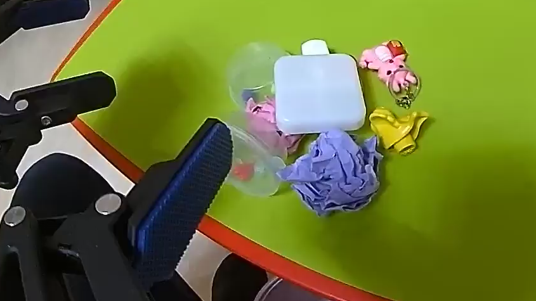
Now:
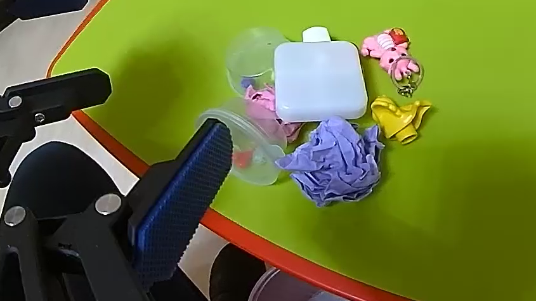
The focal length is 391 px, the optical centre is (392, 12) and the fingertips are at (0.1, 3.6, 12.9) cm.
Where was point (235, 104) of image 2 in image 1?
[236, 117]
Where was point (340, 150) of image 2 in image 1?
[340, 161]
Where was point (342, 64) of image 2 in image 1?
[340, 77]
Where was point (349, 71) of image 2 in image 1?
[348, 83]
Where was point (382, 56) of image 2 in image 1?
[380, 68]
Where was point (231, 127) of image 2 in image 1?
[232, 131]
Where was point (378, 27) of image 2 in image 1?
[376, 40]
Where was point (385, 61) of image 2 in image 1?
[383, 73]
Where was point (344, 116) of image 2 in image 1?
[343, 127]
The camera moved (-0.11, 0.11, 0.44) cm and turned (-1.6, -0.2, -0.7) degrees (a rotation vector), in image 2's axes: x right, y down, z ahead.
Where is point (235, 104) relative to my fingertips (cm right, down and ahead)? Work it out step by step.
In image 1: (236, 117)
Lens distortion: too large to triangulate
Estimated depth ≈ 23.9 cm
Right of the camera ≈ -10.5 cm
Down from the camera ≈ 6.1 cm
From the fingertips = (right, down, depth) − fingertips = (-10.5, 6.1, 23.9) − (0.1, 3.6, 12.9) = (-10.6, 2.5, 11.0) cm
If I closed now, would that point be between the fingertips? no
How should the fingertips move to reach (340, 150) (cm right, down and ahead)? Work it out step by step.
In image 1: (340, 161)
Lens distortion: small
Corrected for the turn = (340, 161) rotated by (1.6, 0.2, 0.7) degrees = (340, 148)
Parallax in y = 148 − 150 = -2 px, too small to triangulate
Estimated depth ≈ 20.7 cm
Right of the camera ≈ -2.9 cm
Down from the camera ≈ 7.7 cm
From the fingertips = (right, down, depth) − fingertips = (-2.9, 7.7, 20.7) − (0.1, 3.6, 12.9) = (-3.0, 4.1, 7.8) cm
If I closed now, would that point be between the fingertips? no
